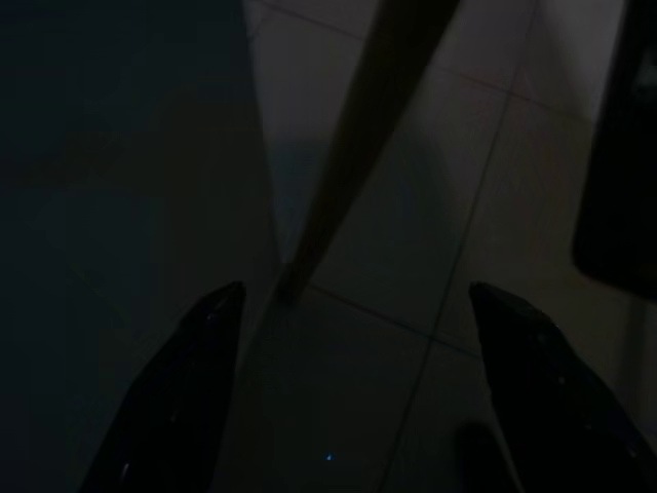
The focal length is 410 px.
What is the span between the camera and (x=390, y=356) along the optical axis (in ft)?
2.214

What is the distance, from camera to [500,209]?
79.3cm

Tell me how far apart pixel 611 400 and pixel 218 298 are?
0.274 feet

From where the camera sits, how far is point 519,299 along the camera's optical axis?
9.7 cm

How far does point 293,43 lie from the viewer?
862 mm

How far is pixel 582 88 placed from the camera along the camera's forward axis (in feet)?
2.935

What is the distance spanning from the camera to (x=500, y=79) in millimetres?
890

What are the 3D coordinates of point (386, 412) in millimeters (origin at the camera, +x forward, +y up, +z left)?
(646, -260, -91)

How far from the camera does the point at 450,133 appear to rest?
2.764 ft

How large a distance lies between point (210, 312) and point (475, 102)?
90.7 centimetres

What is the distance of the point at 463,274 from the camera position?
2.415ft

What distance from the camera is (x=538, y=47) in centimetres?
92.7

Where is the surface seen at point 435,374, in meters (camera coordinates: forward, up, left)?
(0.672, -0.208, -0.176)

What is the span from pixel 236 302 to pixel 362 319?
59.8 centimetres

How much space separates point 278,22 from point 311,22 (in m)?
0.072

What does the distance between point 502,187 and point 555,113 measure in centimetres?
22.8

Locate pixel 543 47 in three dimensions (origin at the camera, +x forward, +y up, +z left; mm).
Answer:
(928, 456, -491)
